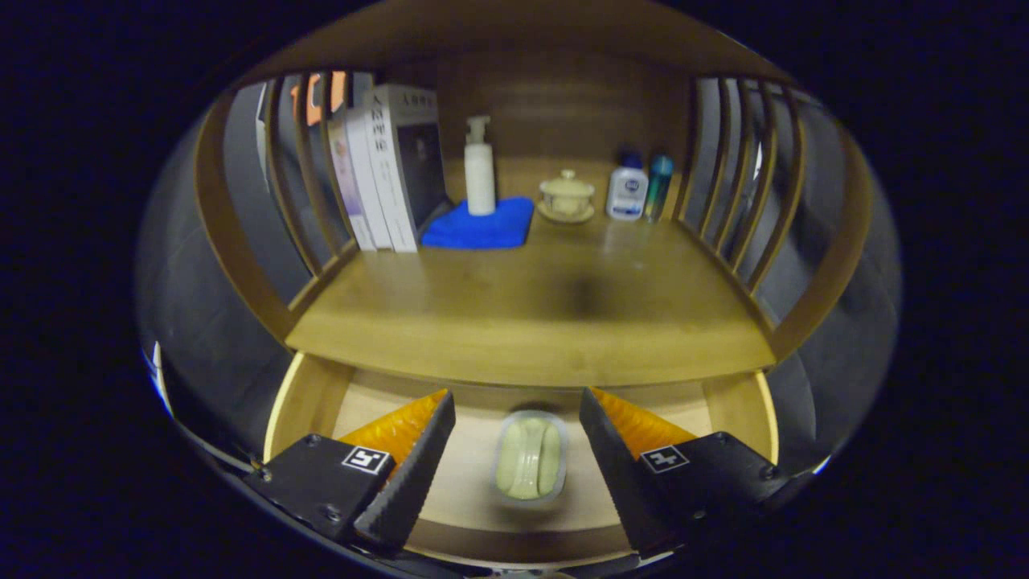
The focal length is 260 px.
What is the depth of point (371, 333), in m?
0.21
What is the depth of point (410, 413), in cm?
10.8
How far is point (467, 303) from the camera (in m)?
0.24
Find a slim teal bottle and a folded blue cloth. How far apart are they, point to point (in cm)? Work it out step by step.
Slim teal bottle: pixel (658, 187), depth ~ 35.3 cm
Folded blue cloth: pixel (481, 224), depth ~ 34.9 cm
Difference across the image ~ 30.0 cm
Depth difference = 35.3 - 34.9 = 0.4 cm
Straight-line distance = sqrt(difference across the image**2 + depth difference**2) = sqrt(30.0**2 + 0.4**2) = 30.0 cm
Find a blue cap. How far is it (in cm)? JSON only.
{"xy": [633, 161], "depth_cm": 31.9}
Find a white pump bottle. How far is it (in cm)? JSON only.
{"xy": [480, 166], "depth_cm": 33.5}
